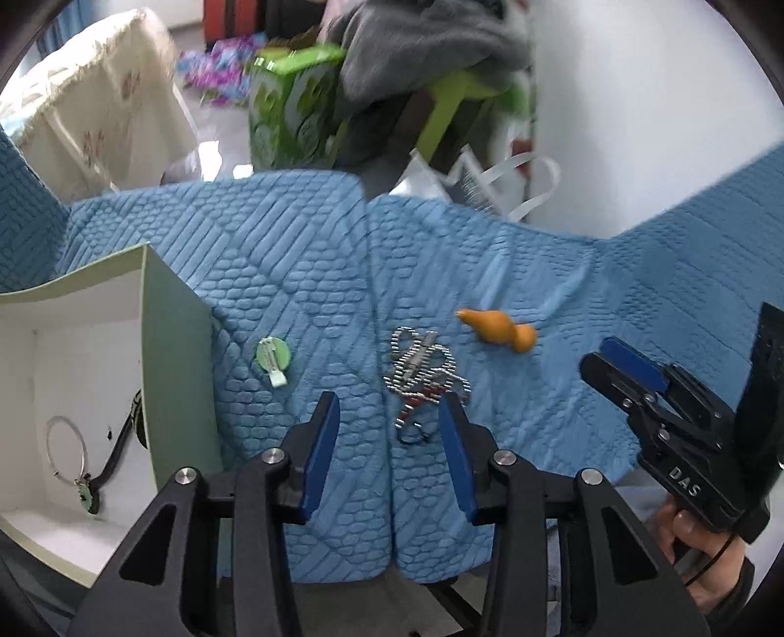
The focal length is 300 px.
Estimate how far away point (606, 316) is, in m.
0.342
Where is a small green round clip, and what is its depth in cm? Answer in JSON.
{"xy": [273, 356], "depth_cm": 19.7}
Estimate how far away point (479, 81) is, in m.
0.381
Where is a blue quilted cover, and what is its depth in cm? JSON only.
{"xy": [304, 275], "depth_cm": 22.8}
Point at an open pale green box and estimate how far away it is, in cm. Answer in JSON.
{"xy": [147, 353], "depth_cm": 9.3}
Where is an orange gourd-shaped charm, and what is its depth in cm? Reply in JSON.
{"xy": [500, 330], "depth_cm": 24.3}
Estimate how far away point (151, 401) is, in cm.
9.0
